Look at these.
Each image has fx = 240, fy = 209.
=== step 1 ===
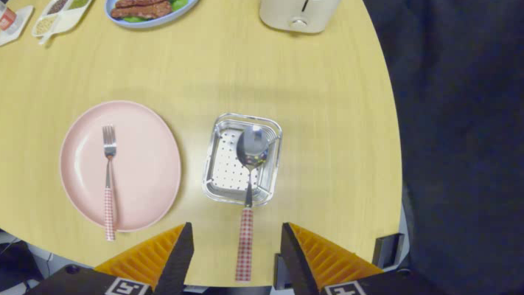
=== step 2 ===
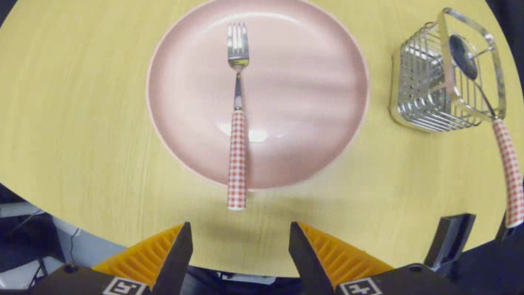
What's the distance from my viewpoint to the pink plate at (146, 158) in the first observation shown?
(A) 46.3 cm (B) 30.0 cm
B
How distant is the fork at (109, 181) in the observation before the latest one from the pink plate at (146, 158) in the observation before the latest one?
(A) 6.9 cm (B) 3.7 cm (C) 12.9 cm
A
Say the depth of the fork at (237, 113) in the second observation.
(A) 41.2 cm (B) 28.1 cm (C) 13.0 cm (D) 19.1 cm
D
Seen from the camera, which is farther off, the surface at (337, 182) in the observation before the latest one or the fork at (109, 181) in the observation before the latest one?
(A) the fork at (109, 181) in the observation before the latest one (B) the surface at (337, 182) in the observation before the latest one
B
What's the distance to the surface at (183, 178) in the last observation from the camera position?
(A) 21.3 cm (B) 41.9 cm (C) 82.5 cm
A
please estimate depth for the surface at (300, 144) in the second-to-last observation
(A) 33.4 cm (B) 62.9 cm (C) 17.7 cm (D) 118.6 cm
A
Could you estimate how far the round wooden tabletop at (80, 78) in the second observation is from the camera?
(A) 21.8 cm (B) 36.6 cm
A
